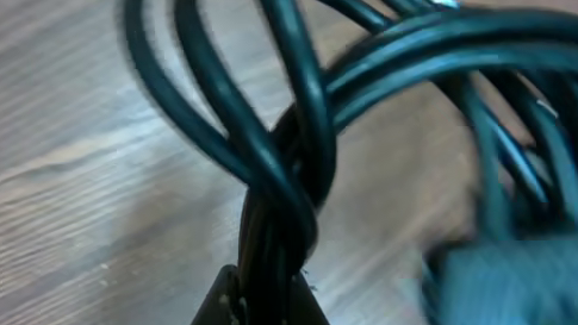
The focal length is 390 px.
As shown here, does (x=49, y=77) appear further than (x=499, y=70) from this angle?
Yes

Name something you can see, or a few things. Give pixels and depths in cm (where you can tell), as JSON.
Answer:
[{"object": "table", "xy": [8, 175], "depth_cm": 24.1}, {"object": "cables", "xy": [281, 114]}]

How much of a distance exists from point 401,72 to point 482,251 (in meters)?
0.037

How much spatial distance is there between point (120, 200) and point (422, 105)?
24.4 centimetres

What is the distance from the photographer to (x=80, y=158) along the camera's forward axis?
253mm

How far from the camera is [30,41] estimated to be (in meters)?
0.248

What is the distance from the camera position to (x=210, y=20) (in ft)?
0.917

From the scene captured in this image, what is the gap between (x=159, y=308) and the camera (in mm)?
262

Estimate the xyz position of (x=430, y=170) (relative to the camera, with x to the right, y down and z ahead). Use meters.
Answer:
(0.115, 0.007, 0.321)

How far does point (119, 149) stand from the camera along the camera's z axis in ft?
0.852

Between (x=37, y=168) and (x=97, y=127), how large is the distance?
0.046 metres

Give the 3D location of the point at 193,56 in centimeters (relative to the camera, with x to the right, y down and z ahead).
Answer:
(-1.8, -2.0, 7.3)

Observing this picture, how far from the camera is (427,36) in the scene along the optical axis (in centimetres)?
7.4

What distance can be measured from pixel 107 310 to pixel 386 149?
23.3 cm

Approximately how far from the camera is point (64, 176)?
250mm

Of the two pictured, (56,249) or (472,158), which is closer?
(56,249)

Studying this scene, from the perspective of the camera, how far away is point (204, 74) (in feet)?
0.237

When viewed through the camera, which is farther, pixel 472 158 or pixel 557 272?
pixel 472 158
